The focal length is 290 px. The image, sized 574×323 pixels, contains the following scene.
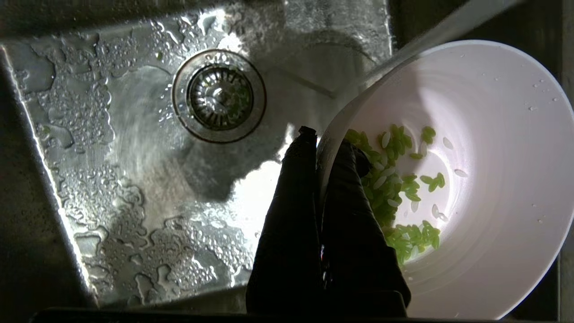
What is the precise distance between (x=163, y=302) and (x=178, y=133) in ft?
0.821

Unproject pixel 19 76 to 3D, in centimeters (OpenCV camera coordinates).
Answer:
(-32.6, -10.9, 34.9)

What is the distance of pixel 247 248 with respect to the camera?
0.423 metres

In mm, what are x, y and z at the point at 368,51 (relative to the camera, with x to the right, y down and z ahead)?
(103, -149, 378)

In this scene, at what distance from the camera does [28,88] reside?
1.159 ft

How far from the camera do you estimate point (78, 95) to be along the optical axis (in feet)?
1.191

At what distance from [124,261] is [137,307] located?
0.073 meters

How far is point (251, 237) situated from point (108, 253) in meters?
0.201

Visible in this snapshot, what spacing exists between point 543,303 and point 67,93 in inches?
21.48

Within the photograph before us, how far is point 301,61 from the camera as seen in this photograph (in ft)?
1.234

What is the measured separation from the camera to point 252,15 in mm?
358

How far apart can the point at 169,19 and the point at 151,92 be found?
0.304 ft

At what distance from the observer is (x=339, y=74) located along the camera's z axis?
383mm

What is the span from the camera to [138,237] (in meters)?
0.406

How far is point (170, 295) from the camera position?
16.71 inches

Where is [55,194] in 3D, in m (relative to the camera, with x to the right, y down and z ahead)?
(-0.309, 0.036, 0.382)

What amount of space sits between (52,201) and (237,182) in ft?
0.791

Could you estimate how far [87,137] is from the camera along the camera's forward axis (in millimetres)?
375
